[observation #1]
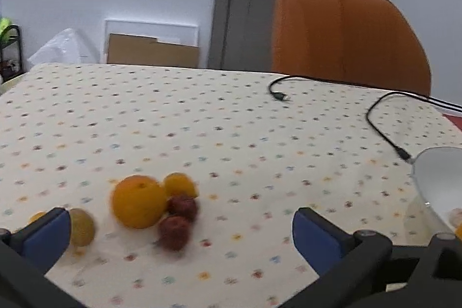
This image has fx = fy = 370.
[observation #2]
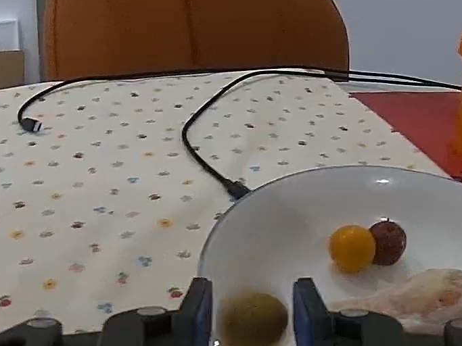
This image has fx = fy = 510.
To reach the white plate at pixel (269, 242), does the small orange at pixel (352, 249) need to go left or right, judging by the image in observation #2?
left
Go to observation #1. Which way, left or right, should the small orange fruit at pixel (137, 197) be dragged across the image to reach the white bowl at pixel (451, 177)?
right
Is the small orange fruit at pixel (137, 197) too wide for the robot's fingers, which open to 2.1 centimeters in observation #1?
Yes.
